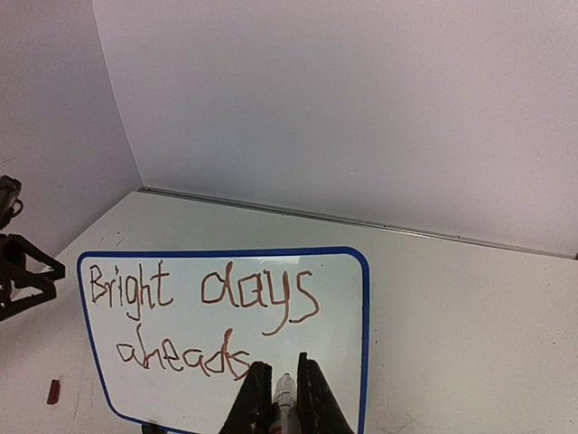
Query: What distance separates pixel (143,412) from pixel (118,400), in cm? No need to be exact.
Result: 3cm
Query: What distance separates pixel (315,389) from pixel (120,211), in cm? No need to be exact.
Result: 79cm
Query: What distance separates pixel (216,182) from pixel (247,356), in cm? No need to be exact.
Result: 53cm
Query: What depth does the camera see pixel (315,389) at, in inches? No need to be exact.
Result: 3in
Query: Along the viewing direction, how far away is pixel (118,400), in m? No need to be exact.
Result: 0.29m
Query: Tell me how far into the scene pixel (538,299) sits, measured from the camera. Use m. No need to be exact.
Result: 0.38m
